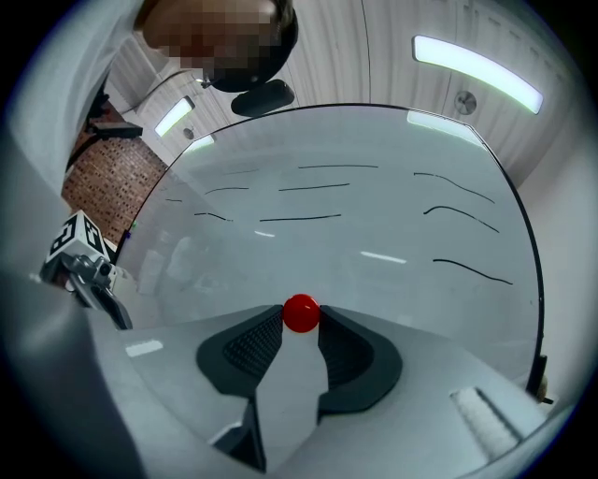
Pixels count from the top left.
Where in the image do you see a whiteboard, and how far from the camera (in cm)? Return JSON.
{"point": [373, 234], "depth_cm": 15.6}

In terms of distance to the camera, which is greater: pixel (416, 283) or pixel (183, 224)? Return JSON.
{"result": "pixel (183, 224)"}

